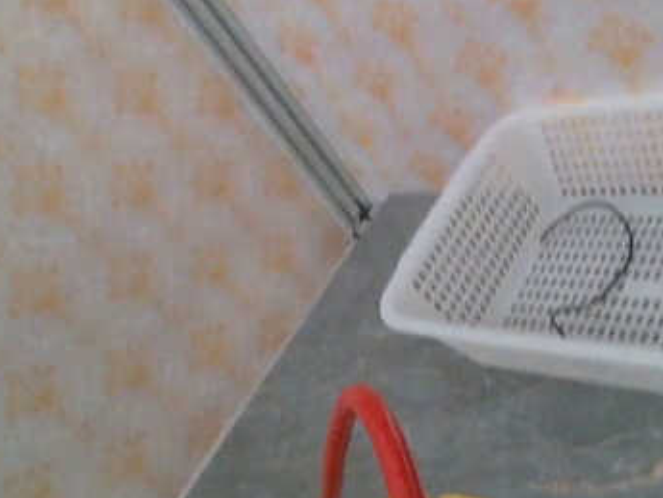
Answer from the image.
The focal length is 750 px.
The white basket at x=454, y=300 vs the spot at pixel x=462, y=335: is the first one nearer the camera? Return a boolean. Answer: false
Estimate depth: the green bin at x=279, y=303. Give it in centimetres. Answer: The camera can't see the green bin from here.
